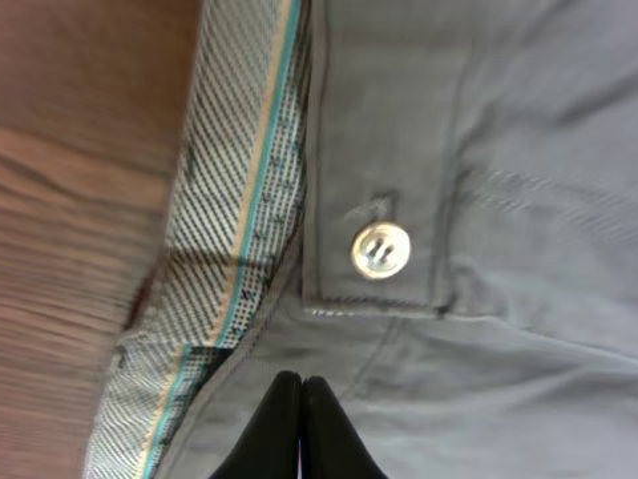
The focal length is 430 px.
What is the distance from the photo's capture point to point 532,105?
0.401 ft

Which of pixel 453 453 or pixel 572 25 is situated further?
pixel 453 453

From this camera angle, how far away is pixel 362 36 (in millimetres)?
107

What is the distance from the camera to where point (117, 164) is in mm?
114

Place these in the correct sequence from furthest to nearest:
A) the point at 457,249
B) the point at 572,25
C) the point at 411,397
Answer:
the point at 411,397, the point at 457,249, the point at 572,25

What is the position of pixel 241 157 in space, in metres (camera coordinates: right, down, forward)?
(-0.021, -0.022, 0.116)

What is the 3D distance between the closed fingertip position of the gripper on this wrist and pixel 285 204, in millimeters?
53

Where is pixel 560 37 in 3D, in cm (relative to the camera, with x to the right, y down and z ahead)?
(6.3, -5.3, 11.4)

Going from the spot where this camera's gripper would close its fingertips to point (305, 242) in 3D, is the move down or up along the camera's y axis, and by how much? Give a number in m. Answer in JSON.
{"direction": "up", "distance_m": 0.033}

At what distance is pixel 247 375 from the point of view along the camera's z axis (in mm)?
145

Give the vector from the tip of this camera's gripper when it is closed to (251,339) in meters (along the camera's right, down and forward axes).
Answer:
(-0.018, -0.001, 0.045)

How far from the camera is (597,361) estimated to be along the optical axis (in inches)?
6.42

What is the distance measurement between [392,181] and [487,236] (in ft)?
0.120

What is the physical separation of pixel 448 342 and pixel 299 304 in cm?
5.5

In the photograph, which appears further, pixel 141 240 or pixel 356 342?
pixel 356 342

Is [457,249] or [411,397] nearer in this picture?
[457,249]

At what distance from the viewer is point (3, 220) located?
117 mm

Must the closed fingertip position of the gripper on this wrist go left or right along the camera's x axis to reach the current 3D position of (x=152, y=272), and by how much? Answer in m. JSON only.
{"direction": "left", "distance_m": 0.046}

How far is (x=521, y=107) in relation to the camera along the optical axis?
0.401 ft

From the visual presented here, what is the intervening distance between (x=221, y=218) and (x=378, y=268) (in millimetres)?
50

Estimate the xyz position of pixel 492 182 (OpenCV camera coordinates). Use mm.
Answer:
(52, -17, 131)

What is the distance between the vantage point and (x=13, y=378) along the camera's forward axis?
13.9cm

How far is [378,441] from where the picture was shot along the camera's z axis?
167mm

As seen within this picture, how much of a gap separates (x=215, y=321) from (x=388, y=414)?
0.076 metres

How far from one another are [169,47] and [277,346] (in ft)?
0.307

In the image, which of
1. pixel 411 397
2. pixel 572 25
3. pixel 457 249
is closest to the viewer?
pixel 572 25

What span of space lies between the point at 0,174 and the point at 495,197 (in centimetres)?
14.0
